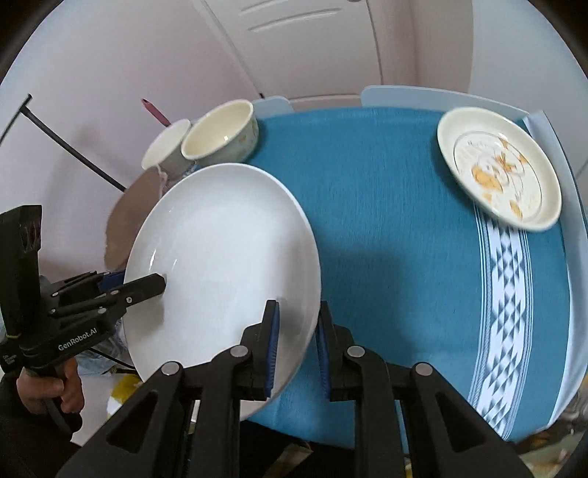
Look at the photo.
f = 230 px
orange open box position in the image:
Not in frame.
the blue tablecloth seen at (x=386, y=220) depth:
20.1 centimeters.
